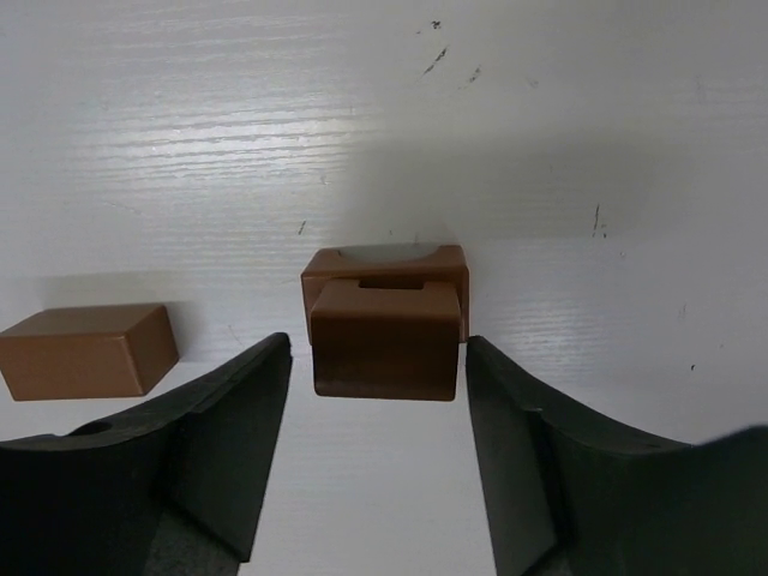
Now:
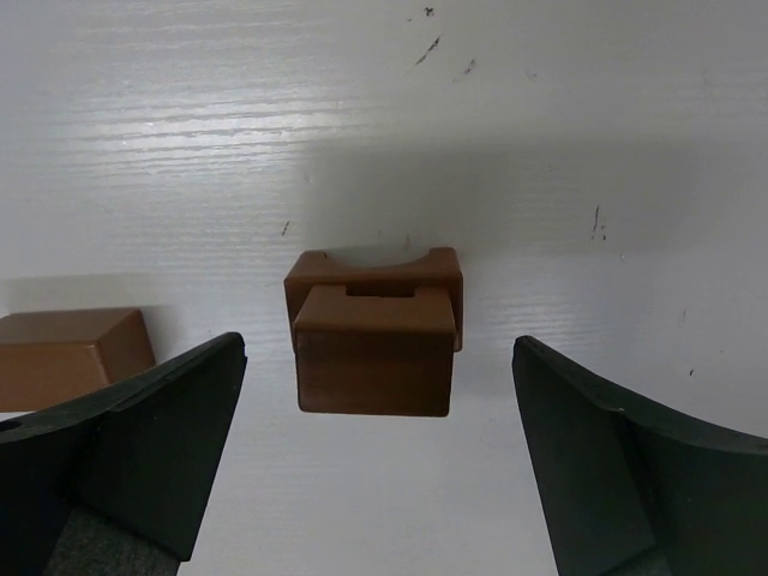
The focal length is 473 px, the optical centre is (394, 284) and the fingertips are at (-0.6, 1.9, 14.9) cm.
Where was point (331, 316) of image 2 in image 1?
[345, 305]
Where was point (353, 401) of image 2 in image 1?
[365, 385]
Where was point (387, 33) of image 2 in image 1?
[397, 44]
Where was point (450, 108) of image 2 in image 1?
[456, 113]
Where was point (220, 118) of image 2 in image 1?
[242, 125]
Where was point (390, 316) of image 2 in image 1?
[400, 305]
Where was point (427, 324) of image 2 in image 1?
[434, 312]
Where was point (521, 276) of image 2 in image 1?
[525, 273]
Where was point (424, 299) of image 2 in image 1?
[431, 291]
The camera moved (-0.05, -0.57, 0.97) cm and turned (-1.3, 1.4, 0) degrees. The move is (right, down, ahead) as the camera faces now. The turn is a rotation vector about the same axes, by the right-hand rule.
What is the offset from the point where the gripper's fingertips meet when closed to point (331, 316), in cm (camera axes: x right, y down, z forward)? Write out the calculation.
In image 1: (345, 305)
Lens distortion: small
Without the rotation = (345, 305) rotated by (1.3, -1.4, 0) degrees = (333, 294)
Disparity in y = 294 − 316 = -22 px
Pixels from centre = 294 − 284 = 10 px
Depth = (focal length × move down − pixels from centre × move ahead) / disparity = (473 × (-0.57) − 10 × 0.97) / (-22) = (-269.61 − 9.7) / (-22) = -279.31 / (-22) = 12.7 cm
Right of the camera = (x − centre x) × depth / focal length = (331 − 394) × 12.7 / 473 = -1.7 cm
Down from the camera = (y − centre y) × depth / focal length = (316 − 284) × 12.7 / 473 = 0.9 cm
Offset = (right, down, depth) − fingertips = (-1.7, 0.9, 12.7) − (-0.6, 1.9, 14.9) = (-1.1, -1.0, -2.2) cm
Between the fingers? no
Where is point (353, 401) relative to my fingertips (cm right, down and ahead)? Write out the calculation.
In image 1: (365, 385)
Lens distortion: small
Without the rotation = (365, 385) rotated by (1.3, -1.4, 0) degrees = (354, 374)
Disparity in y = 374 − 401 = -27 px
Pixels from centre = 374 − 284 = 90 px
Depth = (focal length × move down − pixels from centre × move ahead) / disparity = (473 × (-0.57) − 90 × 0.97) / (-27) = (-269.61 − 87.3) / (-27) = -356.91 / (-27) = 13.2 cm
Right of the camera = (x − centre x) × depth / focal length = (353 − 394) × 13.2 / 473 = -1.1 cm
Down from the camera = (y − centre y) × depth / focal length = (401 − 284) × 13.2 / 473 = 3.3 cm
Offset = (right, down, depth) − fingertips = (-1.1, 3.3, 13.2) − (-0.6, 1.9, 14.9) = (-0.5, 1.4, -1.7) cm
Between the fingers? yes
